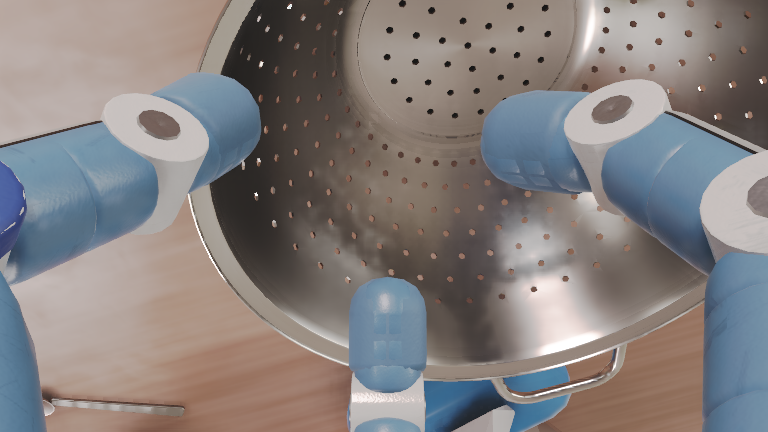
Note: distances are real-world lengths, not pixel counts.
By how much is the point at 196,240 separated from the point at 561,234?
21.3cm

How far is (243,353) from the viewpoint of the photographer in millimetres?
467

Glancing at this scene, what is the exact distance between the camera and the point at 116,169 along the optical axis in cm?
8.8

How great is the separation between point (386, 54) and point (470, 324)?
0.142m

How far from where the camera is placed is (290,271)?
0.277m

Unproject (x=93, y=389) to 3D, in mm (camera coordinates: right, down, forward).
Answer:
(-212, 127, 471)

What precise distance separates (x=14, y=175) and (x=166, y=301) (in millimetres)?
364

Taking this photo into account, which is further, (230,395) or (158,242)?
(230,395)

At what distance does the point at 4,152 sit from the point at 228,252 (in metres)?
0.159

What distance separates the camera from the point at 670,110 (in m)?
0.097

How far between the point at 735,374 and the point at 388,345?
8.8cm

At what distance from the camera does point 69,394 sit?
1.547 feet

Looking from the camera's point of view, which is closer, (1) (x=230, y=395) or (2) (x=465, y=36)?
(2) (x=465, y=36)

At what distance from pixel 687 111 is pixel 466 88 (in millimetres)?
103

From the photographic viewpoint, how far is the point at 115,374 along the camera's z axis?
46.4cm

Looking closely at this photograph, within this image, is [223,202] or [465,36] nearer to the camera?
[223,202]

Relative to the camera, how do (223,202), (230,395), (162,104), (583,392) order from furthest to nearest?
(583,392) → (230,395) → (223,202) → (162,104)

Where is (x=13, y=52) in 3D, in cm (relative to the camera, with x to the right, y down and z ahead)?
(-17.3, -7.6, 30.1)

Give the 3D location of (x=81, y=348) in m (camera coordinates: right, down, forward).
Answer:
(-0.207, 0.091, 0.441)

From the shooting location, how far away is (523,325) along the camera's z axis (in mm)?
317

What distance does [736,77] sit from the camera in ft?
0.892

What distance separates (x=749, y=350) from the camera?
6.2 cm

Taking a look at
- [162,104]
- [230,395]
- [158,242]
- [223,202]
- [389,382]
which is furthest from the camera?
[230,395]
